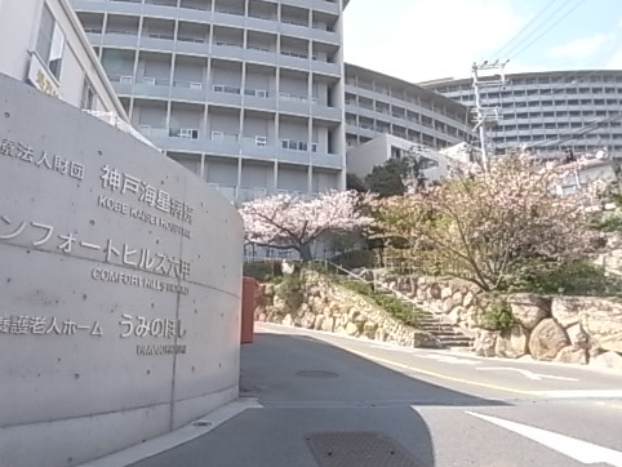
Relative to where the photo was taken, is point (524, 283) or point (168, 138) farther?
point (168, 138)

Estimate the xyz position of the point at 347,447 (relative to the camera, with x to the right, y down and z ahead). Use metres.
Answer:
(0.38, 2.24, 4.71)

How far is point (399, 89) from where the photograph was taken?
54.3 meters

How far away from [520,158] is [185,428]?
1613 cm

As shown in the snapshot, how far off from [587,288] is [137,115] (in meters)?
29.0

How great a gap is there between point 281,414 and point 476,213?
11994 millimetres

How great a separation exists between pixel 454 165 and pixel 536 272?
5.90 metres

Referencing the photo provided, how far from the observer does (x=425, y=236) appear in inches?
694

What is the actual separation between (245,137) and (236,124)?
1.57 m

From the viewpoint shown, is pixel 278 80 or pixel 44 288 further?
pixel 278 80

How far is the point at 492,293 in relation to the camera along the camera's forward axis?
15029mm

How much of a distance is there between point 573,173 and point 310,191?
1609 cm

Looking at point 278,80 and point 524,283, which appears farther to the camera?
point 278,80

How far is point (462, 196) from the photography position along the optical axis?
16.3m

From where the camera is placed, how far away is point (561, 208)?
15.7 meters

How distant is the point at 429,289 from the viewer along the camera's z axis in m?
18.4

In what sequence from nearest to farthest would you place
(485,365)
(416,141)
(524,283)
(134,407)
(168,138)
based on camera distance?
(134,407) → (485,365) → (524,283) → (168,138) → (416,141)

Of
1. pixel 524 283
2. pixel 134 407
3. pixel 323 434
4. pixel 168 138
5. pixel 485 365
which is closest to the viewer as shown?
pixel 134 407

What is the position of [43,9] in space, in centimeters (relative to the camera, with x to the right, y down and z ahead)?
(-552, -462, 893)

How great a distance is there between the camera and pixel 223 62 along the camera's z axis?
34282 millimetres

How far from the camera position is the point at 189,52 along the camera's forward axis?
33.1 m

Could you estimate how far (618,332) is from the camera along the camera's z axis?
1248 cm

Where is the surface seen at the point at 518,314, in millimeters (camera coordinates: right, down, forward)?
(6211, 2450, 14177)
